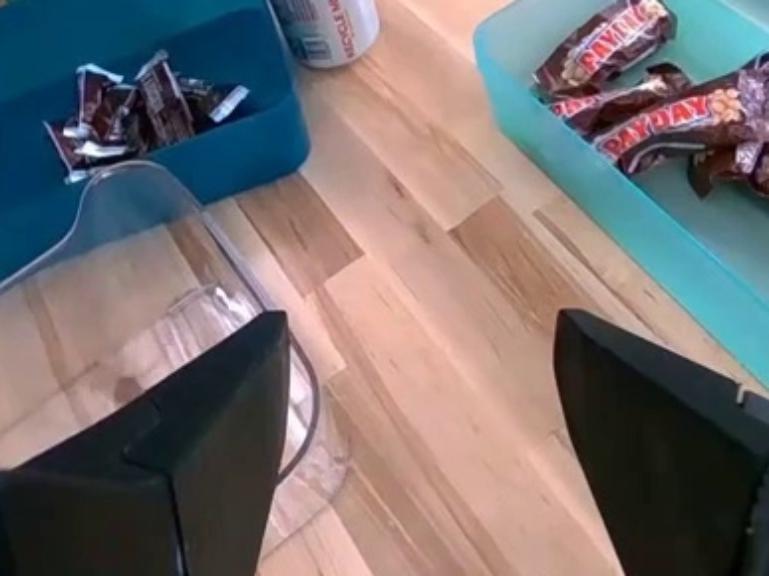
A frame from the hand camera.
What advance is still needed to bring the fingertips level with the red bars located at (756, 120), in meters? Roughly is fine.
=> roughly 0.21 m
distance left right from fingers to the red bars located at (756, 120), in meters? Roughly is fine.
=> right by 0.17 m
